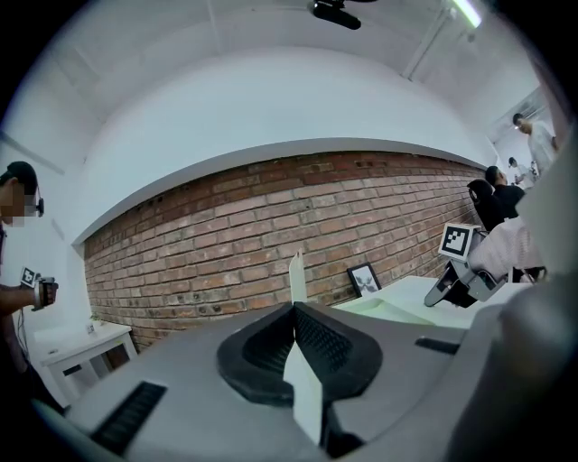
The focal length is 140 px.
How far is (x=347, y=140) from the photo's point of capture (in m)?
0.52

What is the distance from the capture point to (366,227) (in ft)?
1.91

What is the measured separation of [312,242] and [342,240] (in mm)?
133

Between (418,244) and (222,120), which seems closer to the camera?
(222,120)

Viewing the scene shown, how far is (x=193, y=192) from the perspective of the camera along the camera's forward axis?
565 mm

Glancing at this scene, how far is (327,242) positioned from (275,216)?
0.800 ft

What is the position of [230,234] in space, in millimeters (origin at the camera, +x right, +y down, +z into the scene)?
(-259, 7, 544)

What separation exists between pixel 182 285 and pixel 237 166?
61.4 centimetres

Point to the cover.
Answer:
(296, 271)

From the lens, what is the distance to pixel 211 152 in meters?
0.45

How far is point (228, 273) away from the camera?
0.52 metres

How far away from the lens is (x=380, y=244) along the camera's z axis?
0.57m

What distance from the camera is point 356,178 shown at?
62.6cm

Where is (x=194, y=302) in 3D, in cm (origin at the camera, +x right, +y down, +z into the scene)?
(-42.7, 30.9, 48.1)

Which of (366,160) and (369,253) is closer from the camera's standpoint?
(369,253)

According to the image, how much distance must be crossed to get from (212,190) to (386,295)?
0.82m

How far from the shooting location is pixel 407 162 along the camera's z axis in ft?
2.23
